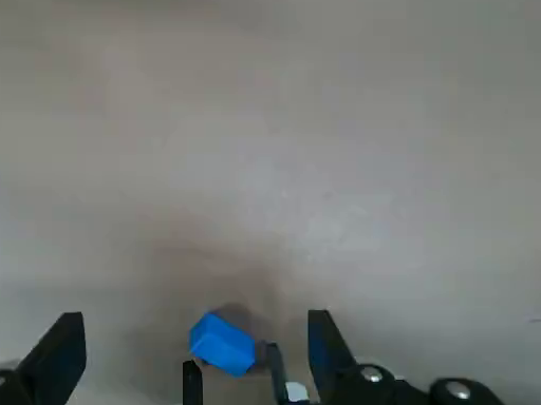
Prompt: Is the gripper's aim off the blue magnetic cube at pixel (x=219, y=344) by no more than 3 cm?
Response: No.

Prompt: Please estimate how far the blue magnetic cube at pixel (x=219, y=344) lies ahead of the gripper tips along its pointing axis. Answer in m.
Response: About 0.085 m.

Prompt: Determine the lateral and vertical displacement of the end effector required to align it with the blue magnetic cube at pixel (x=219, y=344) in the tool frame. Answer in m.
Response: Right by 0.006 m, down by 0.060 m.

